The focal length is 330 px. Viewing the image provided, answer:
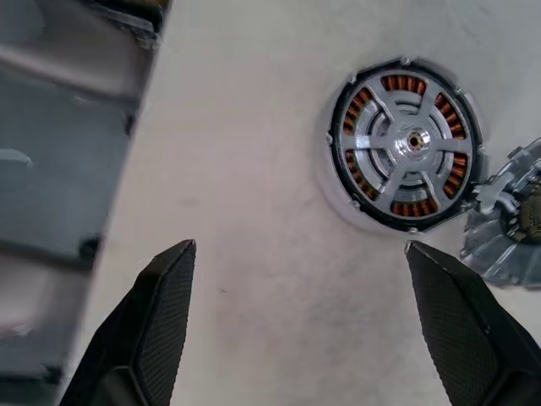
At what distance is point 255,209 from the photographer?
18.2 cm

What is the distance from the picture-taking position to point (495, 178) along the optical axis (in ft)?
0.514

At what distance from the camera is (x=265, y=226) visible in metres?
0.182

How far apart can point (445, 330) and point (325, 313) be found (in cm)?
10.8

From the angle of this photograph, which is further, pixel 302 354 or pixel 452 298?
pixel 302 354

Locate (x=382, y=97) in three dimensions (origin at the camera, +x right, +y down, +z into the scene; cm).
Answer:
(6.2, -5.6, 17.7)

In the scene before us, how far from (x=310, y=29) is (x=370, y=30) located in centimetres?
4.2

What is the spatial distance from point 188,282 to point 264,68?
0.463 ft

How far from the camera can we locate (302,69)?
19.7 centimetres

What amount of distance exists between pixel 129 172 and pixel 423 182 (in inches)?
6.03

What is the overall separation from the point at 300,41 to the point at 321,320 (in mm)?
164

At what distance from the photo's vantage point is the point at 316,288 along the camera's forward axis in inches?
7.27

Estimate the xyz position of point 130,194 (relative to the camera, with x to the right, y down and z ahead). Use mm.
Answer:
(-69, -4, 167)

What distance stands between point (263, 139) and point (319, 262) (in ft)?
0.249

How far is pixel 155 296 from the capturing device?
7.4cm

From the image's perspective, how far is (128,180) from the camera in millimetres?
168

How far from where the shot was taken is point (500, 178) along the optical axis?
0.506ft

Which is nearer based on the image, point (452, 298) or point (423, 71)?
point (452, 298)

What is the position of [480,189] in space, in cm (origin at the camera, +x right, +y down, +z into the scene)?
(10.5, -0.6, 16.2)

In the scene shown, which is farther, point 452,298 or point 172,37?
point 172,37

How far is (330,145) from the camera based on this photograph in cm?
17.7
